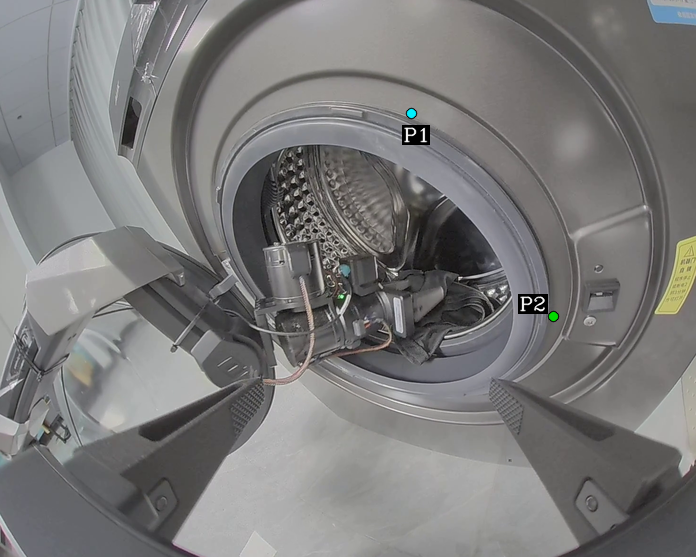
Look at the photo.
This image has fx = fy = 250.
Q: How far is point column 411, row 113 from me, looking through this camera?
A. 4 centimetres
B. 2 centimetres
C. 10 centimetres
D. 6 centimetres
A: C. 10 centimetres
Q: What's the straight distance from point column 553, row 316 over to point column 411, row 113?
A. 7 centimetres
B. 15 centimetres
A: B. 15 centimetres
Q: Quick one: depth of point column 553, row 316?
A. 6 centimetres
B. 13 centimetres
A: B. 13 centimetres
